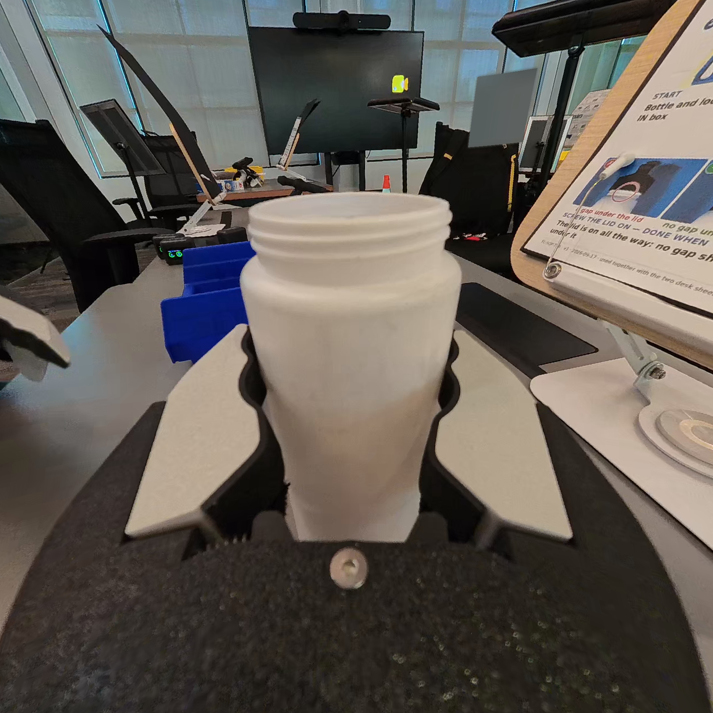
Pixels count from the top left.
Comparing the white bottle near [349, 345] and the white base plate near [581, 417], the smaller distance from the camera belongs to the white bottle.
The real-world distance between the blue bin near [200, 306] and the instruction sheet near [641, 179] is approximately 0.374 meters.
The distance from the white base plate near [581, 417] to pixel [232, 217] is 1.569 meters.
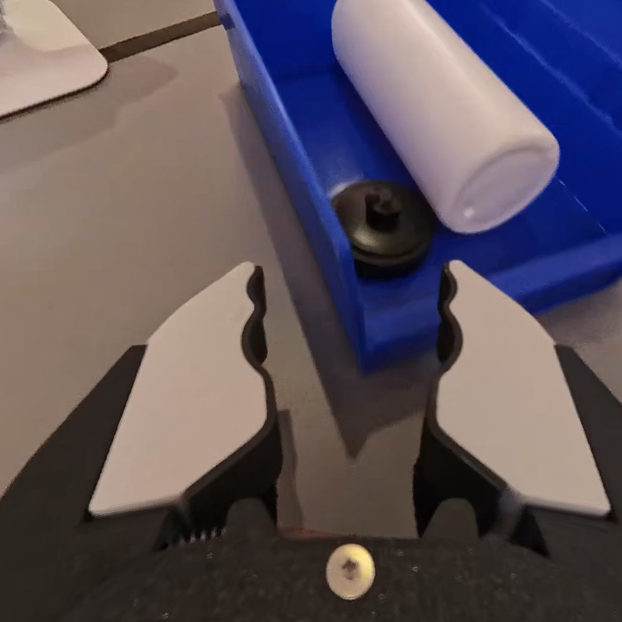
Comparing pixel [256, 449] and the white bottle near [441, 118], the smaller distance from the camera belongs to pixel [256, 449].
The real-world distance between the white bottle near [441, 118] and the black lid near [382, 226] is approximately 0.065 meters.
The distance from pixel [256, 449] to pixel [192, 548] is 0.019 meters.
